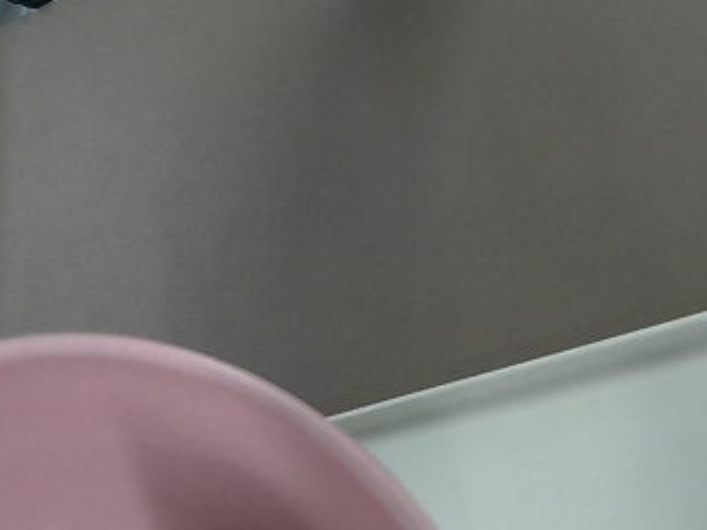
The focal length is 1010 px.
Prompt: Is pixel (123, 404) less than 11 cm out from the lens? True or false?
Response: false

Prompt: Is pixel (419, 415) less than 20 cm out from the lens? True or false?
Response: false

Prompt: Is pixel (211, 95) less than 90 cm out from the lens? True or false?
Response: true

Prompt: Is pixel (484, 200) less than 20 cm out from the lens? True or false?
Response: false

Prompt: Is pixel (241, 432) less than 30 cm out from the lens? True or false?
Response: true

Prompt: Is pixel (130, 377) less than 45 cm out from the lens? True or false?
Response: true

